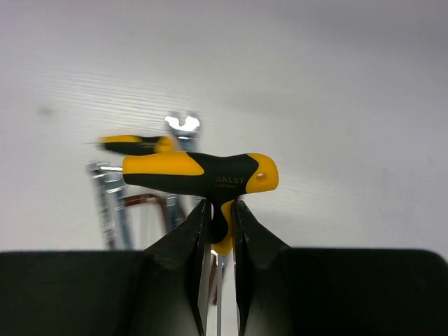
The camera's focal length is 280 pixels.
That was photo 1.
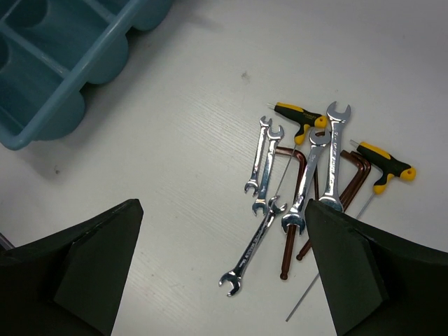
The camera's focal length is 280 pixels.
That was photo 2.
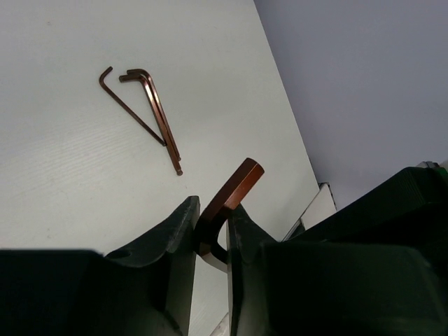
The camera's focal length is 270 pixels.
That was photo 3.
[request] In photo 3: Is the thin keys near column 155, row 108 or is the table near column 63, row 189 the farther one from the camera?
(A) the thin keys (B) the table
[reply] A
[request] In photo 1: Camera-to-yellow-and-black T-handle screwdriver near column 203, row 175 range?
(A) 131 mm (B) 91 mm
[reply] A
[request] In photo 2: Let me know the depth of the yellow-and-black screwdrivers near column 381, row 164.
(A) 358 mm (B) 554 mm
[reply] A
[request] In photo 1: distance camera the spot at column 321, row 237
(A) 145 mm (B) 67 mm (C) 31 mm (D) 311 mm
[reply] D
